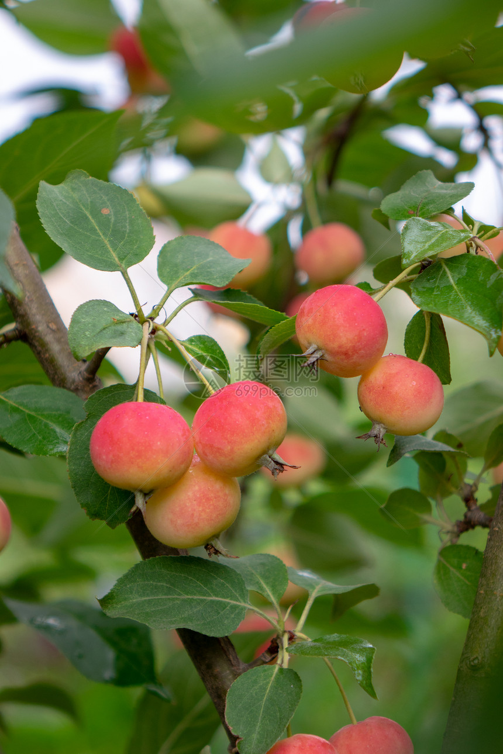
A grasp on the green leaf at pixel column 180, row 595 requires a jaw opening of about two centimetres.
For the crab apple at pixel column 141, row 446, the width is three centimetres.
The true length of the apple stem at pixel column 143, row 359, not its pixel size, is three centimetres.
